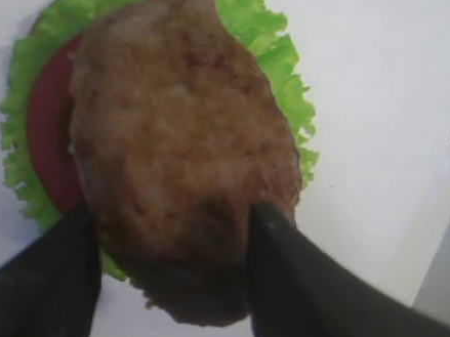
Exercise: find the lateral displacement from the fingertips to the tomato slice near (50, 130). (in centimeters) Round it. Answer in JSON. Positive means left.
=> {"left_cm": 4}
In this wrist-cam shot, should you move up or down to point straight at the brown meat patty near (179, 150)? Answer in JSON.
=> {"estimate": "up"}
Is the tomato slice near (50, 130) still farther away than 7 cm along the line the tool tip is pointing? Answer in JSON.
=> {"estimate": false}
Point the gripper at the tomato slice near (50, 130): going by the camera picture, up or down? Answer in JSON.
=> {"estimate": "up"}
